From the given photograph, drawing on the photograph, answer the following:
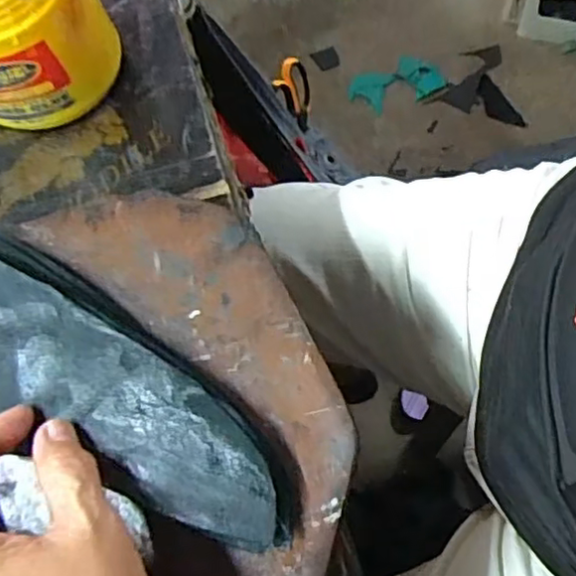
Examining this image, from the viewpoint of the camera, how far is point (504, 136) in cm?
120.7

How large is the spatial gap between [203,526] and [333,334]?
0.256 meters

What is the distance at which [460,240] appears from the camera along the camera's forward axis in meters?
0.455

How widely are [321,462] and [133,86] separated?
0.263 metres

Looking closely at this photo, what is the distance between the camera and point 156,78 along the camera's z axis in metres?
0.429

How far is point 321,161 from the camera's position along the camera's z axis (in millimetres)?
876

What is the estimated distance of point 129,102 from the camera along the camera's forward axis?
42.5 cm

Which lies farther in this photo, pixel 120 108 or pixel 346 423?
pixel 120 108

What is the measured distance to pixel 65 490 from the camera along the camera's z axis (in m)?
0.266

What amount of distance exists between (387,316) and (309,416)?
18.0 cm

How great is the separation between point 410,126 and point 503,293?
33.35 inches

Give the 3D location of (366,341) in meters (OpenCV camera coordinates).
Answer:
(0.065, 0.044, 0.500)

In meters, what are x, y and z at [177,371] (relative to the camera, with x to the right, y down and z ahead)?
(-0.046, 0.040, 0.305)

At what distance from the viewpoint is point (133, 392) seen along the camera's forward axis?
0.305 metres

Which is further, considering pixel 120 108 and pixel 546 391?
pixel 120 108

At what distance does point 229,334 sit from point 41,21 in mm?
179

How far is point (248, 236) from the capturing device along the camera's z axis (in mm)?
349

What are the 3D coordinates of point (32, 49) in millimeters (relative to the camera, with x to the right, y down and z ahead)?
(-120, -115, 374)

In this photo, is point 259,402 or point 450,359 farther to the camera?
point 450,359

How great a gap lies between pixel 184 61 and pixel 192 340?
0.193 metres

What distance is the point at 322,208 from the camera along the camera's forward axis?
487 millimetres
